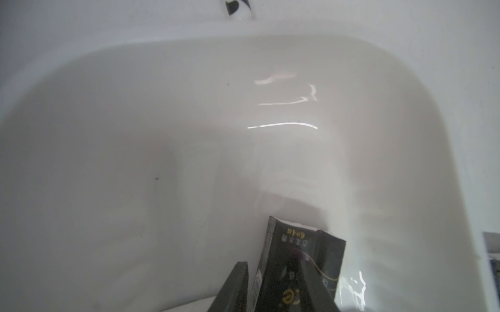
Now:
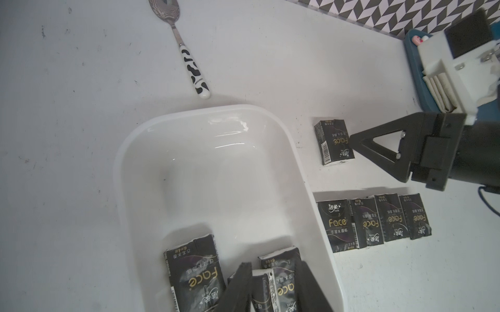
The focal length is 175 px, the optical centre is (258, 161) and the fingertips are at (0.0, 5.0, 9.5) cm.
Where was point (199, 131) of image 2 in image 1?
[222, 87]
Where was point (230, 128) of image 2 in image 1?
[287, 88]
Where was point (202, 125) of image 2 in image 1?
[227, 72]
